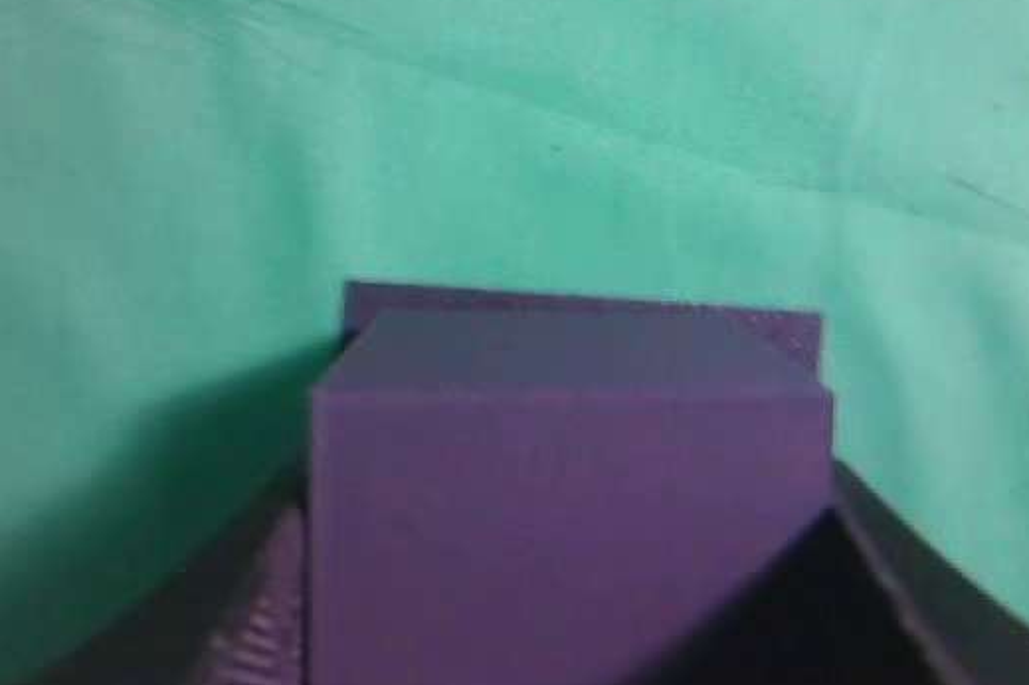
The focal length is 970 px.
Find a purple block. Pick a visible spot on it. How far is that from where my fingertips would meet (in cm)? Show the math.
Where the fingertips would meet: at (561, 455), depth ≈ 12.1 cm
Purple block: at (547, 489), depth ≈ 9.8 cm
Ahead = object depth - fingertip depth = 9.8 - 12.1 = -2.3 cm
Right of the fingertips ≈ -0.1 cm
Down from the fingertips ≈ -0.1 cm
Total distance = √(ahead² + right² + down²) = √((-2.3)² + (-0.1)² + (-0.1)²) = 2.3 cm
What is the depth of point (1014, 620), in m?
0.084
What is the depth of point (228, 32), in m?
0.260
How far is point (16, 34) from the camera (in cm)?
26.5
